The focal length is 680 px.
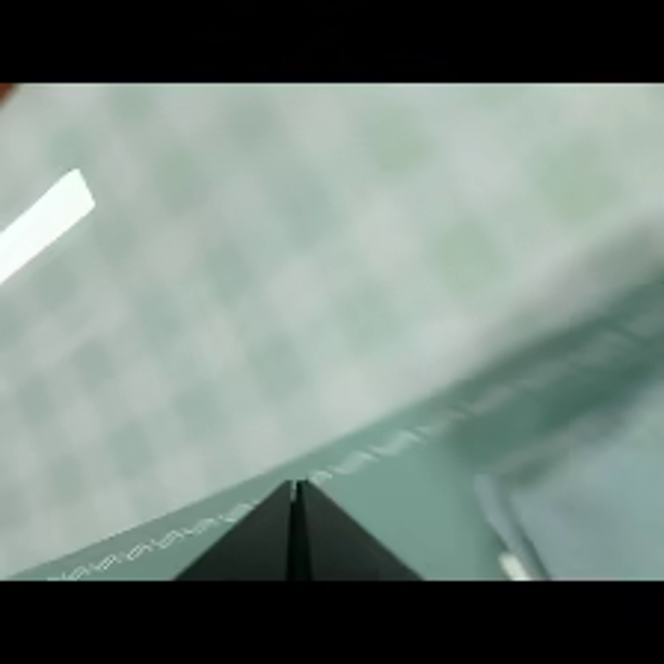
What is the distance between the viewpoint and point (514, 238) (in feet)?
1.42

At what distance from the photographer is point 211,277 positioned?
53.2 centimetres

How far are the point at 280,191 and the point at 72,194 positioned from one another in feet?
0.67

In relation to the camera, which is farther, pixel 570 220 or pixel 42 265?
pixel 42 265

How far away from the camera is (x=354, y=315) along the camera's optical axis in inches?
18.87

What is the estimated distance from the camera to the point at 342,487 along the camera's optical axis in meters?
0.48

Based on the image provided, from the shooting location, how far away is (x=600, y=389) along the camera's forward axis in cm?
40.7

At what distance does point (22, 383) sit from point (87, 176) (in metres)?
0.20

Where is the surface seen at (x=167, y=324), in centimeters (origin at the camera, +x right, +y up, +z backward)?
(-9.8, 3.6, -55.0)

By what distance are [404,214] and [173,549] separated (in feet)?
1.02

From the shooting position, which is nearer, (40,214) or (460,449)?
(460,449)

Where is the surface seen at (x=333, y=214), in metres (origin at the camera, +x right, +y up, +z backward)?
(0.032, 0.111, -0.487)

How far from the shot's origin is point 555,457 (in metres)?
0.42

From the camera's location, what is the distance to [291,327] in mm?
501

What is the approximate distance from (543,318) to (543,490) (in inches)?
4.19

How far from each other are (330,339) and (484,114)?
0.18 m

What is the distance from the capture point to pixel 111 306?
1.891ft

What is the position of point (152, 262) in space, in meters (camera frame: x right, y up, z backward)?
(-0.111, 0.088, -0.557)

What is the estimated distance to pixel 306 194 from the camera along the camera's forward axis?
1.631 feet

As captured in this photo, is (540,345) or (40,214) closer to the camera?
(540,345)

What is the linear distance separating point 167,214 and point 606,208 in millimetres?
323
